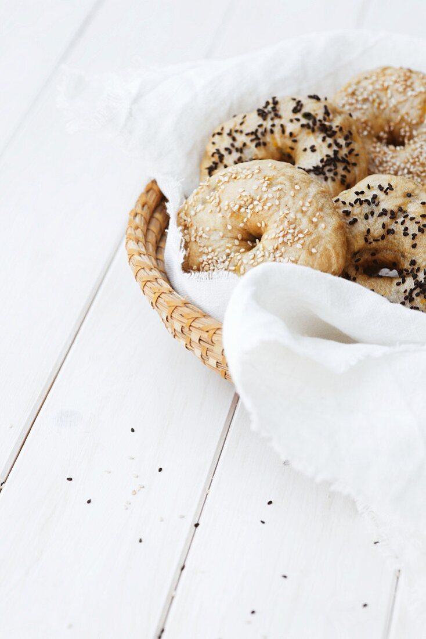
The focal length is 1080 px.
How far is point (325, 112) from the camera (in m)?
0.740
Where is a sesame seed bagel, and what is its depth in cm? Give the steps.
Location: (262, 221)
Endpoints: (177, 218), (342, 222)
Size in the image = sqrt((342 - 177)^2 + (222 - 218)^2) = 165 px
Physical size ≈ 10.4 cm
Depth = focal length * physical size / size in the image = 1080 * 10.4 / 165 = 68.1 cm
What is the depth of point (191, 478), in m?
0.656
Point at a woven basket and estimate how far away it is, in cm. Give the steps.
Location: (160, 286)
Endpoints: (135, 205), (226, 378)
Size in the image = sqrt((226 - 135)^2 + (378 - 205)^2) = 195 px
Physical size ≈ 12.1 cm
Depth = focal length * physical size / size in the image = 1080 * 12.1 / 195 = 67.0 cm
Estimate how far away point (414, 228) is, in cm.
67.1
